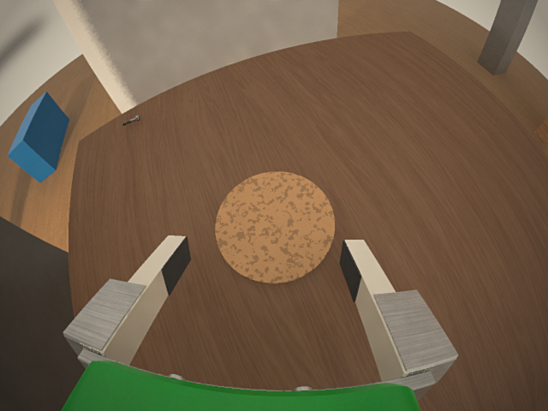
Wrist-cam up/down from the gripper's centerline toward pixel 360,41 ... Up
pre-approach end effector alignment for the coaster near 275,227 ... Right by 0.7 cm, up by 0.4 cm
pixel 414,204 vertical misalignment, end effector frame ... Up by 2.0 cm
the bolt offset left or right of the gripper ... Left by 17.9 cm
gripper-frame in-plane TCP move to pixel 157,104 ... Left by 15.1 cm, up by 11.3 cm
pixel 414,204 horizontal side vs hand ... Right
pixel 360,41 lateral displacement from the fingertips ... Right by 13.7 cm
